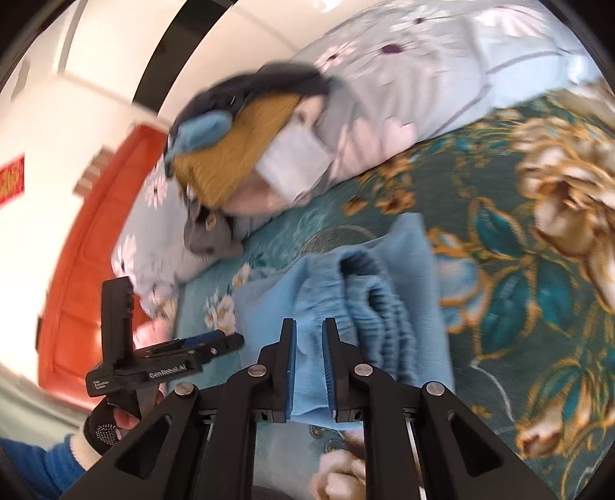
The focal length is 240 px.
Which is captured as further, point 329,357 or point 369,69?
point 369,69

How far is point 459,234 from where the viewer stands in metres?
0.154

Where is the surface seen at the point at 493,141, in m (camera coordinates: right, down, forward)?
(0.169, -0.112, 0.143)

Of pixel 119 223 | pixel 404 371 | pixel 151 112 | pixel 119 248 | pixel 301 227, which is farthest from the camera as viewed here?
pixel 151 112

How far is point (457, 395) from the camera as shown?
115 millimetres

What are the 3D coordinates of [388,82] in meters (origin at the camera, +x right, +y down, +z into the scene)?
(0.091, -0.205, 0.196)

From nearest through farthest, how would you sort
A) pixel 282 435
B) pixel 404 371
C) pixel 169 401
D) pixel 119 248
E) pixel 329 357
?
pixel 169 401 → pixel 329 357 → pixel 404 371 → pixel 282 435 → pixel 119 248

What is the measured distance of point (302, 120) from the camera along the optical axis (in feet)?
0.875

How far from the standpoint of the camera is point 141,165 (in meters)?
1.023

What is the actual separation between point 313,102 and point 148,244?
2.412ft

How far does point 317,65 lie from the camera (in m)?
0.490

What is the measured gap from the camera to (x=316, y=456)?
166 mm

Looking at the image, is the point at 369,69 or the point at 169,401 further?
the point at 369,69

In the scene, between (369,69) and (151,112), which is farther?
(151,112)

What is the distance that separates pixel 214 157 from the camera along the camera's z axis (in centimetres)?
26.6

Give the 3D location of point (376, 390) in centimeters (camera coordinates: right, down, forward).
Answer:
(2.2, 4.1, 6.7)

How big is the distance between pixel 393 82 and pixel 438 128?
7.5 cm

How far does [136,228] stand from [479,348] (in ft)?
3.369

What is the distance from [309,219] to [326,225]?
0.123 feet

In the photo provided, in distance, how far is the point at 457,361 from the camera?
12.6 cm

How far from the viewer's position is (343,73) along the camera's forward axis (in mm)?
269

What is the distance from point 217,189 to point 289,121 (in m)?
0.132

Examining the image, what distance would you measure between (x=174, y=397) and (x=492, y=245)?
0.200 m
